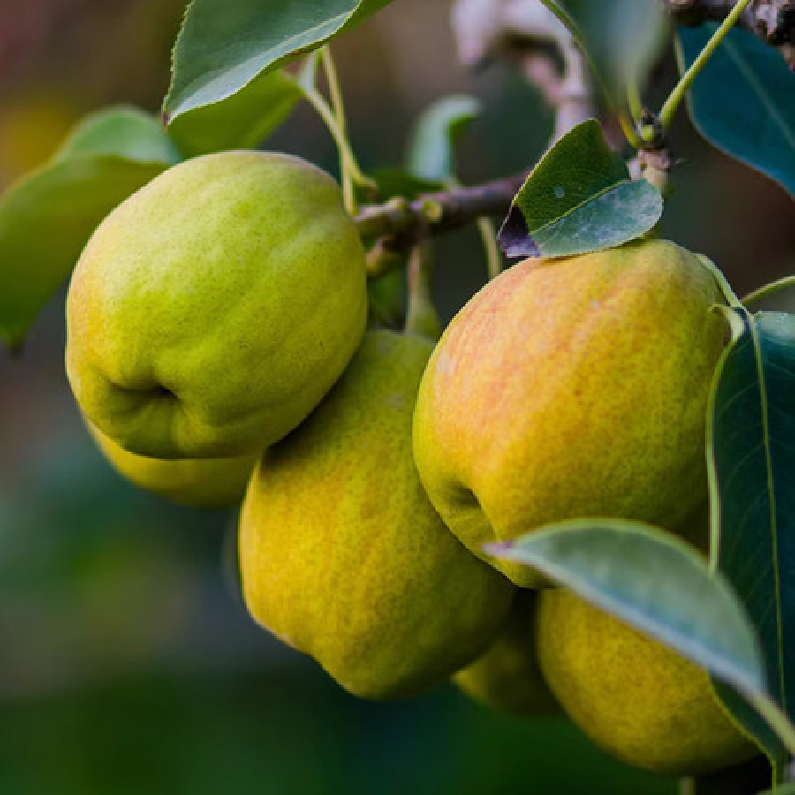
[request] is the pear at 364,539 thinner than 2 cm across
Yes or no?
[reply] No
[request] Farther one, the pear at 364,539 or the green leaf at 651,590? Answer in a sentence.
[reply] The pear is the farther one.
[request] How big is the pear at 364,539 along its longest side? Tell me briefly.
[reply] Roughly 9.5 cm at its longest.
